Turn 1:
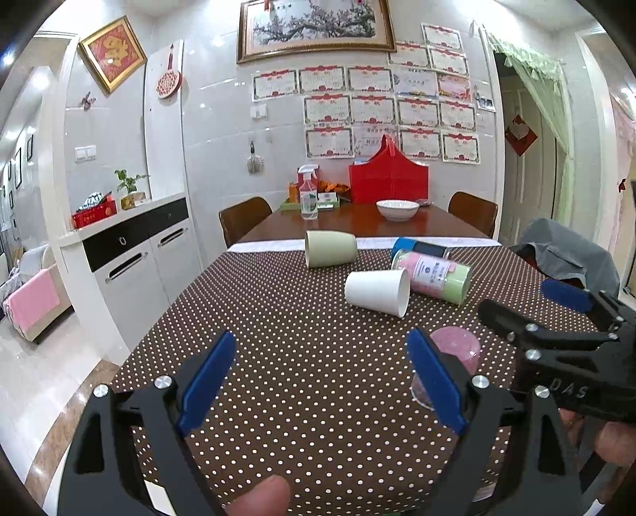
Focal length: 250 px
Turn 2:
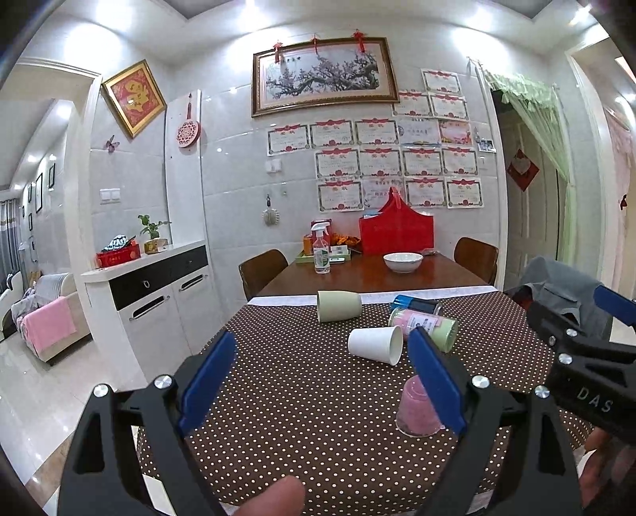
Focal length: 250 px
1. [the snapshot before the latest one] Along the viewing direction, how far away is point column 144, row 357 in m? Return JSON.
{"answer_m": 0.276}
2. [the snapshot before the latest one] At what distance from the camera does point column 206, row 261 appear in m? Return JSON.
{"answer_m": 1.667}
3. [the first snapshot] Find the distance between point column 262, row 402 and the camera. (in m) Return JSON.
{"answer_m": 0.229}
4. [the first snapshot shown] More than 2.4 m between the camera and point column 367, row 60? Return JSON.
{"answer": false}
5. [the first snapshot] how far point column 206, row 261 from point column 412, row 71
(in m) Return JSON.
{"answer_m": 1.902}
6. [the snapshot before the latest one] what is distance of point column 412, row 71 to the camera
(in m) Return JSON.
{"answer_m": 1.045}
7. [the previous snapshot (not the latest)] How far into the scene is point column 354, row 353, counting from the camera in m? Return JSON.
{"answer_m": 0.297}
